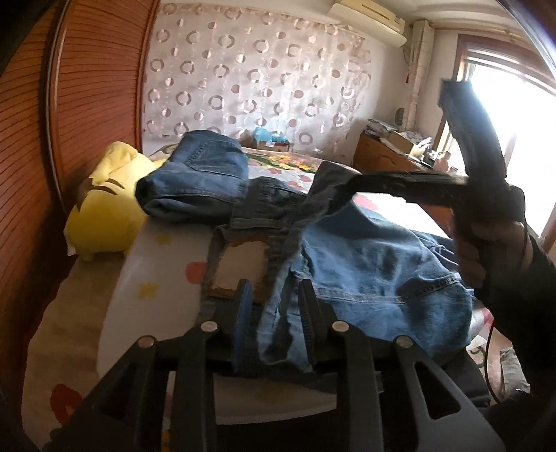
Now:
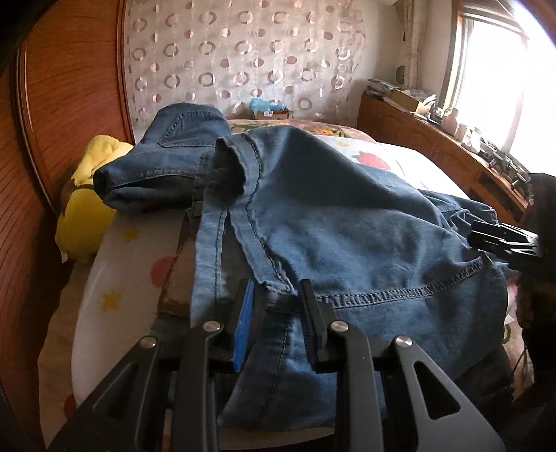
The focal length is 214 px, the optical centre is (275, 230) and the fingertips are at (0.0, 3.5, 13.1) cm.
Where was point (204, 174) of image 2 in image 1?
[243, 198]
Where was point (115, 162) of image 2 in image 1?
[158, 175]
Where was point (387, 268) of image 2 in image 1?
[371, 281]
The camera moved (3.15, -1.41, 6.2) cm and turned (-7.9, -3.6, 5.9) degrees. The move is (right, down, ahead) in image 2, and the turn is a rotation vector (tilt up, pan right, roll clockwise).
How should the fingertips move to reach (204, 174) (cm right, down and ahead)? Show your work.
In image 1: (243, 198)
Lens distortion: too large to triangulate
Depth ≈ 17.8 cm
Right of the camera ≈ -6.3 cm
Down from the camera ≈ -5.0 cm
From the fingertips = (right, down, depth) − fingertips = (-6.3, -5.0, 17.8) − (0.0, 3.5, 13.1) = (-6.3, -8.5, 4.7) cm
Would closing now pinch that exact spot? no
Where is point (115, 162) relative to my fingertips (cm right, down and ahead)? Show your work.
In image 1: (158, 175)
Lens distortion: too large to triangulate
Depth ≈ 18.1 cm
Right of the camera ≈ -18.0 cm
Down from the camera ≈ -7.7 cm
From the fingertips = (right, down, depth) − fingertips = (-18.0, -7.7, 18.1) − (0.0, 3.5, 13.1) = (-18.0, -11.2, 5.0) cm
Would closing now pinch that exact spot? no
